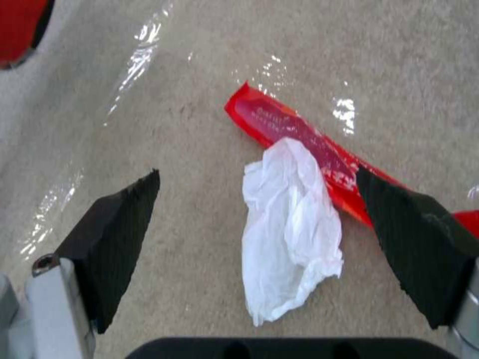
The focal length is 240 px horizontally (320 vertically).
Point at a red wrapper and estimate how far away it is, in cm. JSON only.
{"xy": [319, 149], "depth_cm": 20.8}
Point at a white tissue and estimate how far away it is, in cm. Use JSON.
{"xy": [289, 230], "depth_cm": 19.5}
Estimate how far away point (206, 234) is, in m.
0.234
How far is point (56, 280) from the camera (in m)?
0.064
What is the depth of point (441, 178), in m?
0.189
